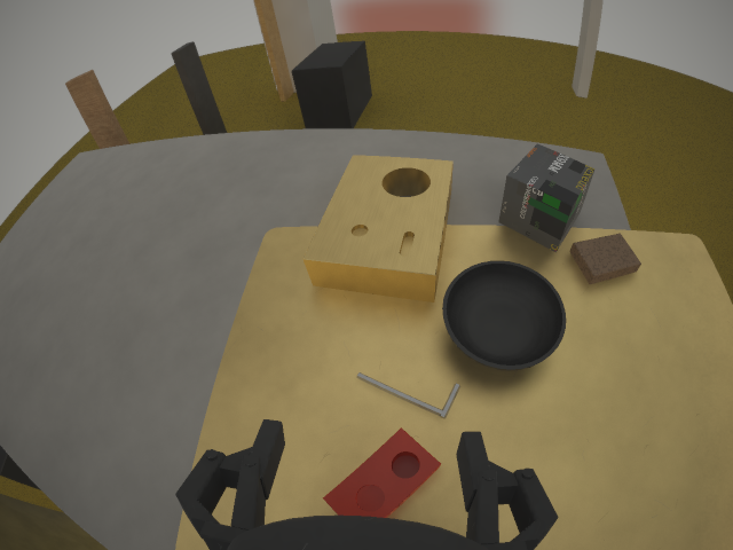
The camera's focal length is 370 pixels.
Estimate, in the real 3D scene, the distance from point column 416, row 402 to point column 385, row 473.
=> 6 centimetres
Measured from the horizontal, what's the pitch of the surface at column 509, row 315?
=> 0°
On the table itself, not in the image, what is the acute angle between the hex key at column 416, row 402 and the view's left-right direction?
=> 30°
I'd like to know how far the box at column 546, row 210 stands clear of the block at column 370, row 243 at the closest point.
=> 5 centimetres
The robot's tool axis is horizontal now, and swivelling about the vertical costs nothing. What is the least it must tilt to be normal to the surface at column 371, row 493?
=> 89°
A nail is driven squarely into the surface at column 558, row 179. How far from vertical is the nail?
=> 0°
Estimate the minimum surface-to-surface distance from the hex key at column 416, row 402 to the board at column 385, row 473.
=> 2 centimetres
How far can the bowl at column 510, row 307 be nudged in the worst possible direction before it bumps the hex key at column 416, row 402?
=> 2 centimetres
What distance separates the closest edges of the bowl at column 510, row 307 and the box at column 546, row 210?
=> 6 centimetres
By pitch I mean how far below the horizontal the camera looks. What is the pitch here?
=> 51°
